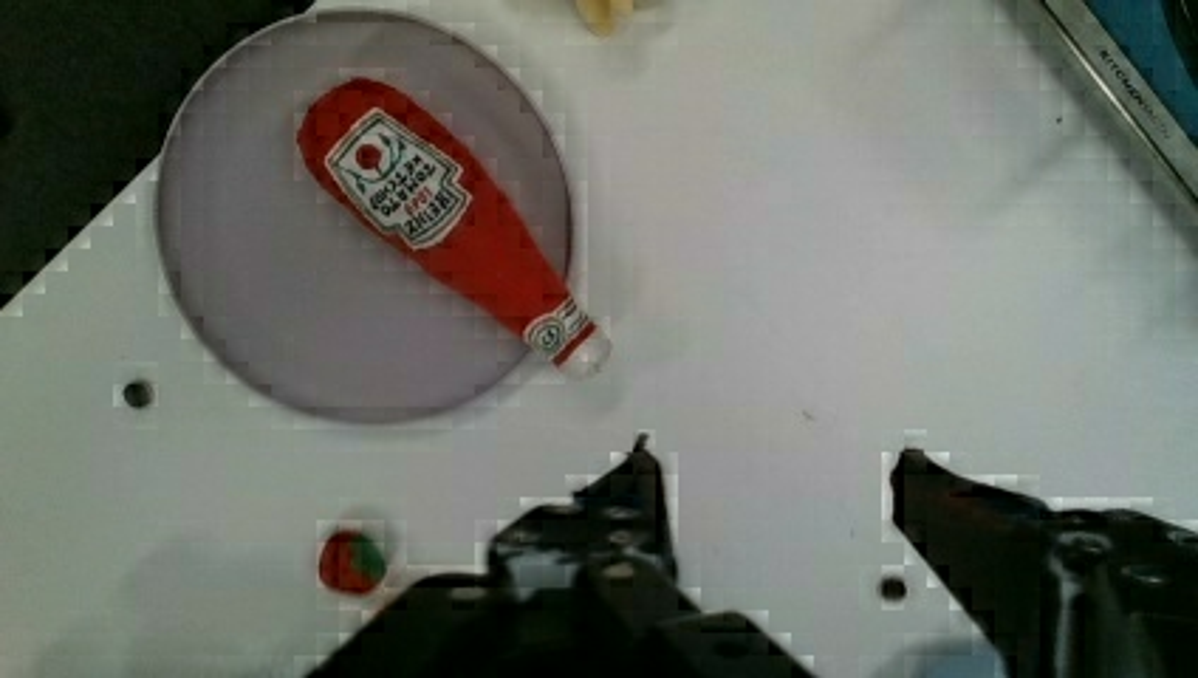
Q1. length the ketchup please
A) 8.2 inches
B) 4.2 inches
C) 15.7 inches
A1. A) 8.2 inches

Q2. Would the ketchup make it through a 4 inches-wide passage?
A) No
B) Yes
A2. B) Yes

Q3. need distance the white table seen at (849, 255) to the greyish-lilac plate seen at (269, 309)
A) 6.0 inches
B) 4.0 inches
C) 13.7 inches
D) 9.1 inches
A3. C) 13.7 inches

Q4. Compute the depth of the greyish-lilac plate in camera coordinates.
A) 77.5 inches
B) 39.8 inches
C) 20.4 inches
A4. C) 20.4 inches

